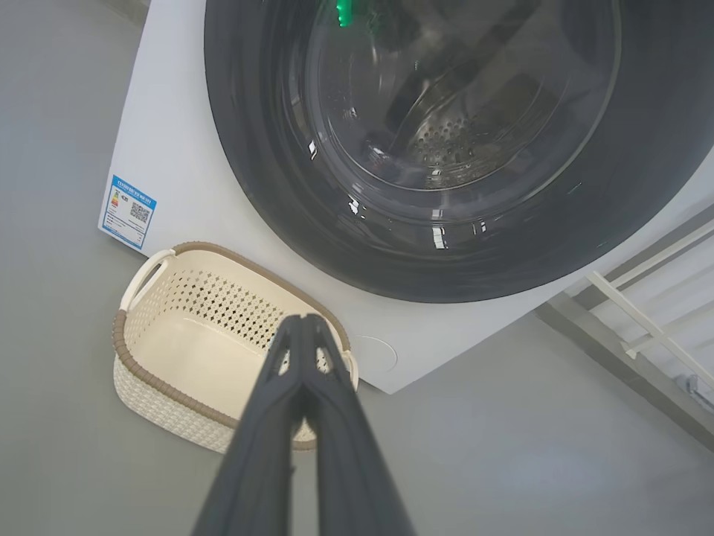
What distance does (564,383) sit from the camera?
1181 mm

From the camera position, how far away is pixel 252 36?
314mm

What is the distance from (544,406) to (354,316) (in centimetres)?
73.7

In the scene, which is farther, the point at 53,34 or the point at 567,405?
the point at 567,405

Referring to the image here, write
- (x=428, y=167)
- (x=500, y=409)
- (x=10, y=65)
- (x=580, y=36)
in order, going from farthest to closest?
(x=500, y=409) → (x=10, y=65) → (x=428, y=167) → (x=580, y=36)

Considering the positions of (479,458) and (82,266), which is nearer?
(82,266)

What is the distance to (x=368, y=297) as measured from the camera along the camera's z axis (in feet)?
1.713

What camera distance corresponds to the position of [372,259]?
0.437 metres

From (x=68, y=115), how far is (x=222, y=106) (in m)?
0.491

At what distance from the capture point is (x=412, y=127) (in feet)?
1.334

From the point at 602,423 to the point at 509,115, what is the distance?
114.1cm

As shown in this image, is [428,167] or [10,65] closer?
[428,167]

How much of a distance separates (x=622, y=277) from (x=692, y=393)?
54.4 centimetres

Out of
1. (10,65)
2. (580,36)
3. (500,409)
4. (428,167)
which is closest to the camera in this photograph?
(580,36)

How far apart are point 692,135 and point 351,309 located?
1.306ft

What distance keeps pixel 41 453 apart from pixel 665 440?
1.743 metres

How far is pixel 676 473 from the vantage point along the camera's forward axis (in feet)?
4.120

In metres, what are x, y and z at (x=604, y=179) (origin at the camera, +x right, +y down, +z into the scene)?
(0.230, -0.083, 0.365)

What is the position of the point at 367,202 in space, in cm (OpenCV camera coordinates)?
(1.1, -7.6, 42.7)

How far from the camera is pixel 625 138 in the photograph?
0.347 meters

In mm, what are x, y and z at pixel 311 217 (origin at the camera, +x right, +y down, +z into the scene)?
(-52, -57, 413)

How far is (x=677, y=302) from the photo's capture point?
1.354m

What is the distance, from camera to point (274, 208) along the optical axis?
0.407m
